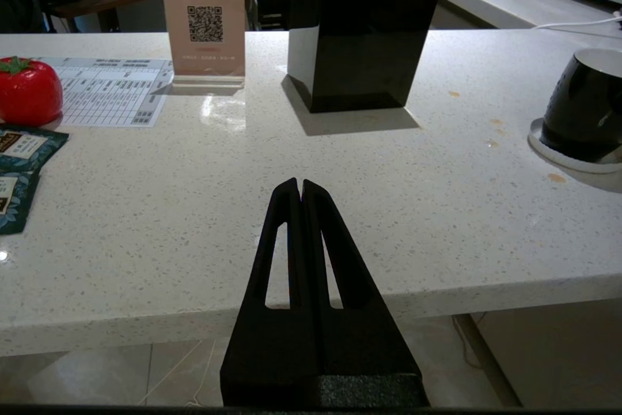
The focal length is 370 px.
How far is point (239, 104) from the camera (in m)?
0.50
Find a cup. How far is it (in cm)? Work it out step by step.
Pixel: (591, 110)
Edge pixels: (586, 161), (597, 48)
Size in pixels = sqrt((597 - 586)**2 + (161 - 48)**2) = 114 px
Physical size ~ 12.0 cm
Depth = focal length * physical size / size in pixels = 370 * 12.0 / 114 = 38.9 cm
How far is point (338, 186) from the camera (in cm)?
37.3
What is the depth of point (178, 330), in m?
0.27
